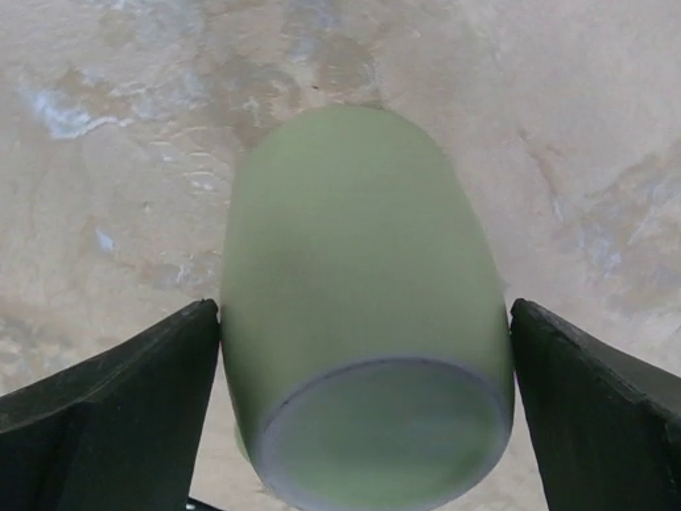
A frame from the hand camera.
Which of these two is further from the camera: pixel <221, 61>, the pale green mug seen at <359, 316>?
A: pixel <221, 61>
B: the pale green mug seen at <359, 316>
A
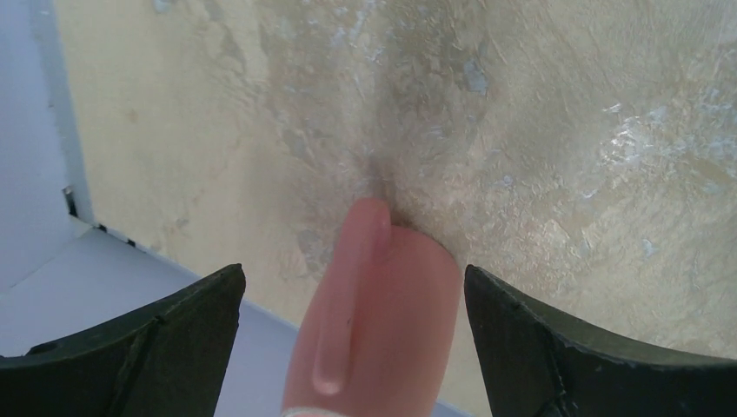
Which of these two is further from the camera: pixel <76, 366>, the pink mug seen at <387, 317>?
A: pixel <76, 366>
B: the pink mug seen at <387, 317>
B
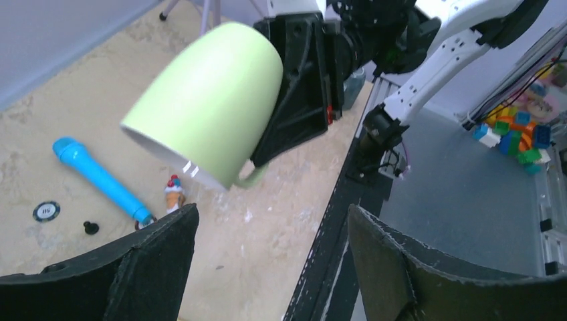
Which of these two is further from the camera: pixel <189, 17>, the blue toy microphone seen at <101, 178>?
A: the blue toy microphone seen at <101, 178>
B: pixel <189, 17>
B
